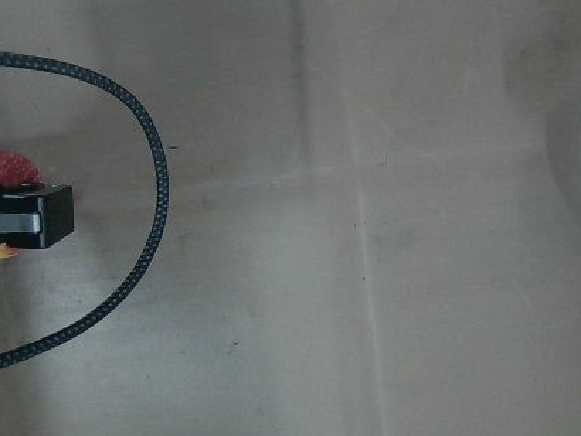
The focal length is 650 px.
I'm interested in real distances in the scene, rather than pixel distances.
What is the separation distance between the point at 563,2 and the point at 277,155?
213 mm

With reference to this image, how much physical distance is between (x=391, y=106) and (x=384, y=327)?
0.498ft

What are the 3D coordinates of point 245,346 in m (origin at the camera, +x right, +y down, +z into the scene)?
(-0.031, 0.090, 0.461)

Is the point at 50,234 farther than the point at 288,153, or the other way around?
the point at 288,153

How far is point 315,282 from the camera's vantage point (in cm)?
45.2

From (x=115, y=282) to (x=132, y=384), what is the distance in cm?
7.4

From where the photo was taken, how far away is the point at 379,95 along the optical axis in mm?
433

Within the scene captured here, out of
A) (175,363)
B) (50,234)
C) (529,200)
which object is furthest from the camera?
(175,363)

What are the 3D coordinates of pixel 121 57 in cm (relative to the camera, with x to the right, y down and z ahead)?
(-11.1, -10.6, 44.3)

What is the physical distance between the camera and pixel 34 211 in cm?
33.8

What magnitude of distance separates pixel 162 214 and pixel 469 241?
21.0 cm

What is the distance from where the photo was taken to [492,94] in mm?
426

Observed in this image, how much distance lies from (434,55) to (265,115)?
0.118 metres

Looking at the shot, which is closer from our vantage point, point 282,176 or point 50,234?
point 50,234

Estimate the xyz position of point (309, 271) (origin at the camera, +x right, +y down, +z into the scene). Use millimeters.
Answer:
(13, 37, 451)

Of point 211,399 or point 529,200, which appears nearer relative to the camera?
point 529,200

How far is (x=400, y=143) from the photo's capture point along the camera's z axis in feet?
1.429

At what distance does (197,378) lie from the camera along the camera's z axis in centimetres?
46.7

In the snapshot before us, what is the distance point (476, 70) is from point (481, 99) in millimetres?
20

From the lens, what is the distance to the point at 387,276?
44.7 cm

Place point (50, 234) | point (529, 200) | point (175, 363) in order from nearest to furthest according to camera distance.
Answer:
point (50, 234) < point (529, 200) < point (175, 363)

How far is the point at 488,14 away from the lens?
1.379 ft

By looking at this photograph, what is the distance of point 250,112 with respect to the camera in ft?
1.447
